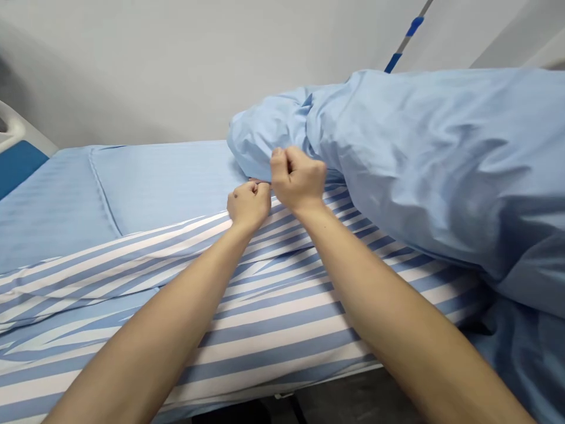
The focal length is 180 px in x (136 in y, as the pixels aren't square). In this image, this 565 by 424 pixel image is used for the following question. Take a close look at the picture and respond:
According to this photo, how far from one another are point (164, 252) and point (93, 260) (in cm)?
10.4

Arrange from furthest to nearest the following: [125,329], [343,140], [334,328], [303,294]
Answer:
1. [343,140]
2. [303,294]
3. [334,328]
4. [125,329]

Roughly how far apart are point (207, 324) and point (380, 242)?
0.989 ft

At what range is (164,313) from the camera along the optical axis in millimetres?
138

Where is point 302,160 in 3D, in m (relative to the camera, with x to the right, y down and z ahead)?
(0.020, -0.077, 0.216)

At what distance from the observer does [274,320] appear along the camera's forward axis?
210 mm

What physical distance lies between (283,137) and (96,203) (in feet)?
1.64

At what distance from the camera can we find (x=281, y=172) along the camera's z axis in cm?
21.8

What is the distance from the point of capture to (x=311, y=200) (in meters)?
0.23

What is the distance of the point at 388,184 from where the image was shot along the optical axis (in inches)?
9.72

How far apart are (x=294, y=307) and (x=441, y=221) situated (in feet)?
0.66

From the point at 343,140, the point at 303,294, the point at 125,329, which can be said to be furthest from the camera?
the point at 343,140

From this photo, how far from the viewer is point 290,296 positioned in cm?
24.5

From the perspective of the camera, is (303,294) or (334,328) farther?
(303,294)

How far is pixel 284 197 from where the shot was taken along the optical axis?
23.0 centimetres

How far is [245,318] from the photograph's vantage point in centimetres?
21.0

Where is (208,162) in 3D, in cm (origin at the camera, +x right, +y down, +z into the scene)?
(-24.8, -22.1, 57.7)

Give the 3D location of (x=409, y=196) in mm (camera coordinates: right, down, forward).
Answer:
(135, -22, 235)

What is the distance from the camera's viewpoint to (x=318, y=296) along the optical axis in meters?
0.24

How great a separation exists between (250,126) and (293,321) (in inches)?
18.44

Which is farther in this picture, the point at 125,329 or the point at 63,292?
the point at 63,292

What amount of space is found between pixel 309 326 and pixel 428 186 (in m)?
0.23
